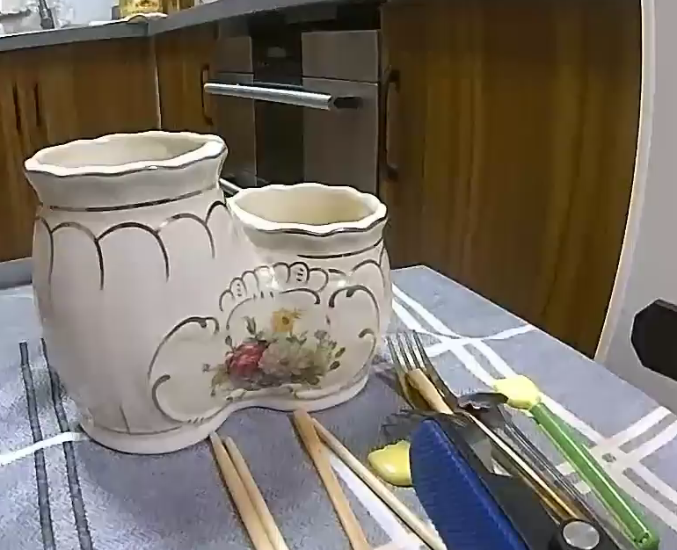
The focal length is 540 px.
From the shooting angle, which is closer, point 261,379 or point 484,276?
point 261,379

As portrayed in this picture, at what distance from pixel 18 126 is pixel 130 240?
1.47 meters

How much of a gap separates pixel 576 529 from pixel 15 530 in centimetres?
19.7

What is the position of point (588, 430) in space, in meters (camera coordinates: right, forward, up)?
(0.139, 0.262, -0.080)

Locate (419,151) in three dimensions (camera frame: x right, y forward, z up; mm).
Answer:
(109, 677, 155)

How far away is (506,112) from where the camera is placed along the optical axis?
54.6 centimetres

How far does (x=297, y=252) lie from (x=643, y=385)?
0.966 feet

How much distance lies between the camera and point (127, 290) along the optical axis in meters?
0.18

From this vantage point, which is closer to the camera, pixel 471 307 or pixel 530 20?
pixel 471 307

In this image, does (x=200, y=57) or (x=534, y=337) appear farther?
(x=200, y=57)

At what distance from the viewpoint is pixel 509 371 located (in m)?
0.31

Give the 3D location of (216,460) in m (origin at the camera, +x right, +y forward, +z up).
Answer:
(-0.051, 0.227, -0.083)

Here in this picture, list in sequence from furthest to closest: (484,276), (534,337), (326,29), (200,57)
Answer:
1. (200,57)
2. (326,29)
3. (484,276)
4. (534,337)

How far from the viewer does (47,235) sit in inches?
7.30

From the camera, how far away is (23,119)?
1.32 m

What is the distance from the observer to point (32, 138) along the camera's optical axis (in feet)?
4.45

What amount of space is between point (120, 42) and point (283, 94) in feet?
2.92

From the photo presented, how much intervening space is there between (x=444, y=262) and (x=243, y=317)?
1.614 ft

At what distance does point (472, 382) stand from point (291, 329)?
0.12 m

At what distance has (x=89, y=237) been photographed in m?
0.18

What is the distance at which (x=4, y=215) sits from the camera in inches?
54.36

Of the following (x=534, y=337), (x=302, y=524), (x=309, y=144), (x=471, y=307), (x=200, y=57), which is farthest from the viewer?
(x=200, y=57)

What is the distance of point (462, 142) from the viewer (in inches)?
24.06
